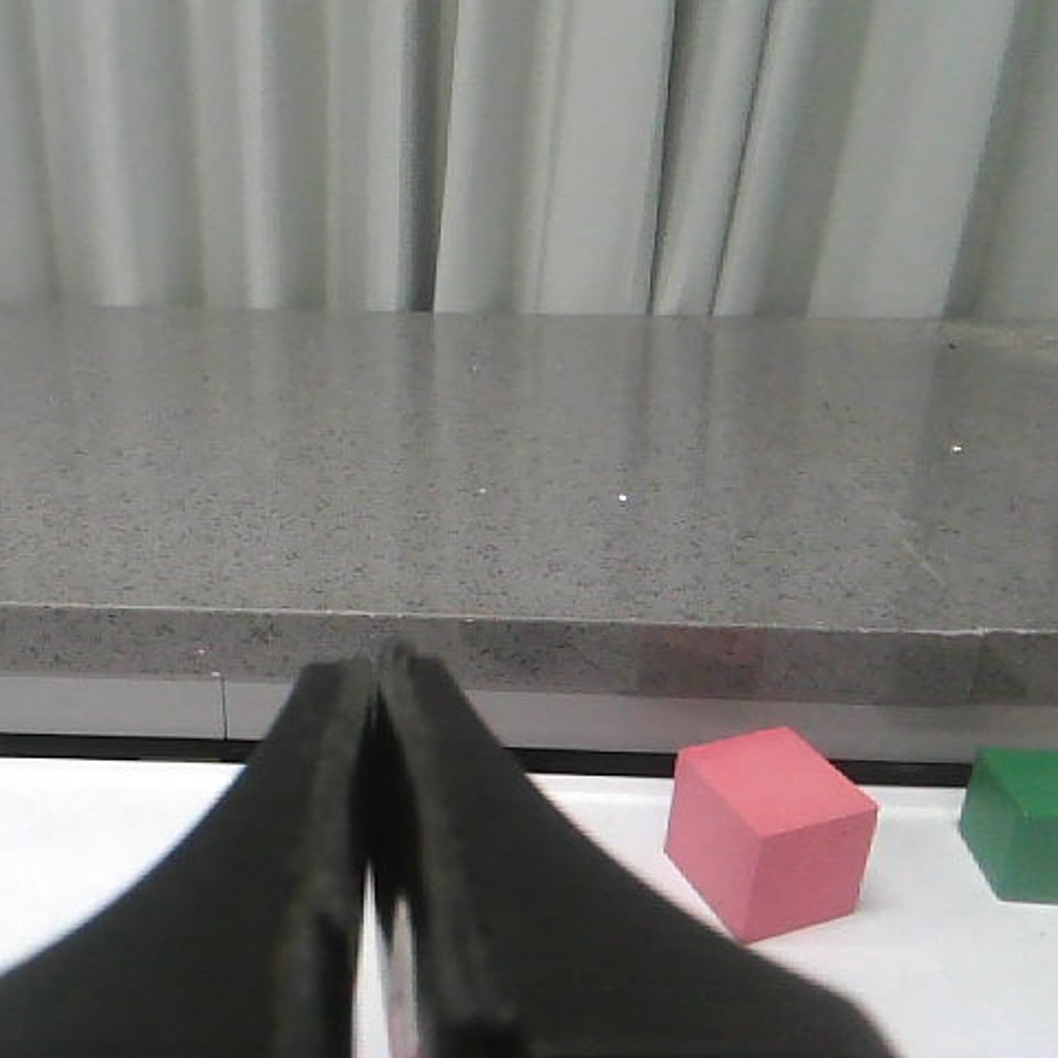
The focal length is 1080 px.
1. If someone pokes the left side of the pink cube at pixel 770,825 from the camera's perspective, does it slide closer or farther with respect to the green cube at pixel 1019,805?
closer
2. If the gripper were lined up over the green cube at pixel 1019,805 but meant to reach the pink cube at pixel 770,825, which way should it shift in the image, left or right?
left
